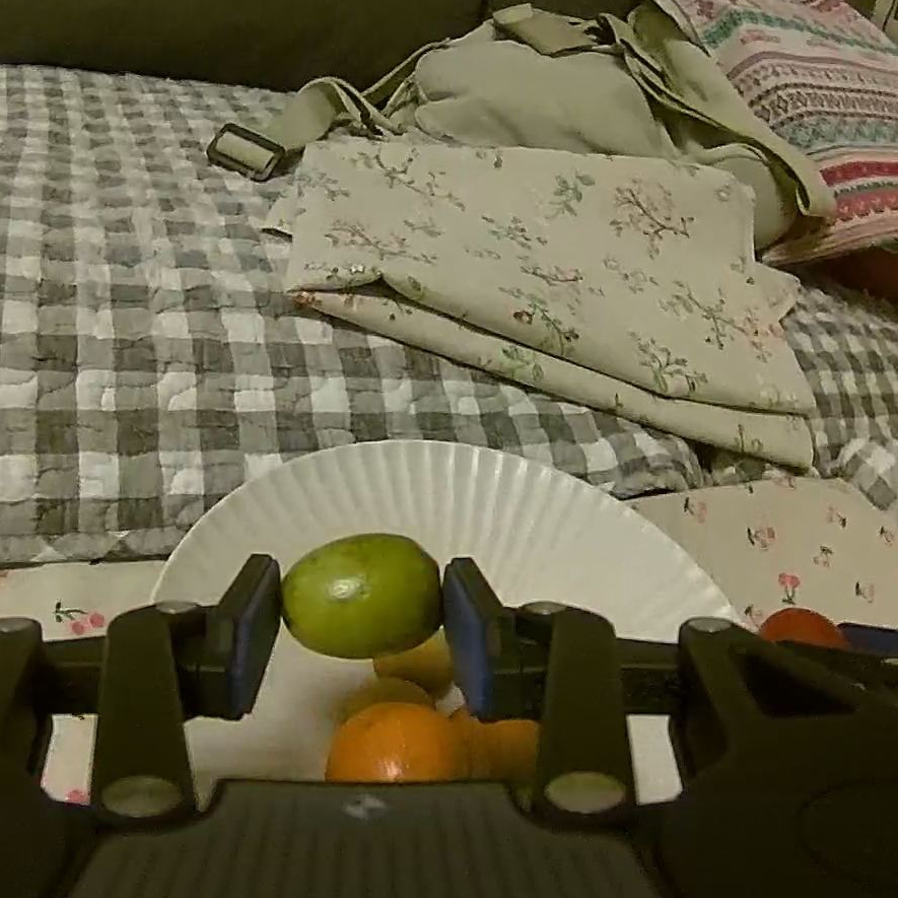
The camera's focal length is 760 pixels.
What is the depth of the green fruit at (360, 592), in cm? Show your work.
Real size ~ 2.5 cm
Endpoints: (357, 535), (365, 658)
Size in the image = sqrt((365 - 357)**2 + (658 - 535)**2) = 123 px
Depth = focal length * real size / size in the image = 760 * 2.5 / 123 = 15.4 cm
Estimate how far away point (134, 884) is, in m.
0.05
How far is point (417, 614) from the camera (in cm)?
14.2
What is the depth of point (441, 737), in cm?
18.6
